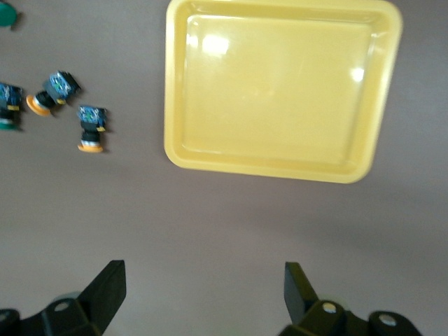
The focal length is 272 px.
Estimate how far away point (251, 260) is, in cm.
52.2
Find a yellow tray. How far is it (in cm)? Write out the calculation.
Location: (279, 172)
Edges: (164, 88), (387, 92)
Span in the image = sqrt((387 - 164)**2 + (92 - 88)**2) = 223 px
Real span ~ 34.0 cm
Depth = focal length * real span / span in the image = 272 * 34.0 / 223 = 41.5 cm
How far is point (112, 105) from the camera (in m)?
0.47
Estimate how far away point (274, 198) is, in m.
0.48
